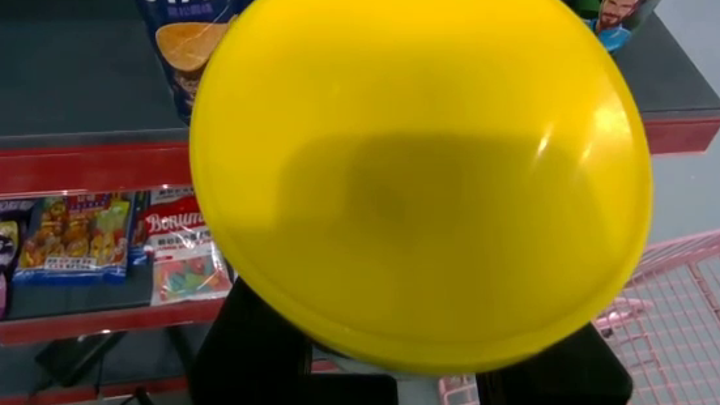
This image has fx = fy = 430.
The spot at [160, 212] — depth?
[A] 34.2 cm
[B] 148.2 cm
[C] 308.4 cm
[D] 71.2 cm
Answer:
D
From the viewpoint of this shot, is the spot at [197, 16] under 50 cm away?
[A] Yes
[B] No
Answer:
A
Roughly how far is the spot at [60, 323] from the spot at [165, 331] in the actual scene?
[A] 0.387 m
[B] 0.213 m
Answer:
A
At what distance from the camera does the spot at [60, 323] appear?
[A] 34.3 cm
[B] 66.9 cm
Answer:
B
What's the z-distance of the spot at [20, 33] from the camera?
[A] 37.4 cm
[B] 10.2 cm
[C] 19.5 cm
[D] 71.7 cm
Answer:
A
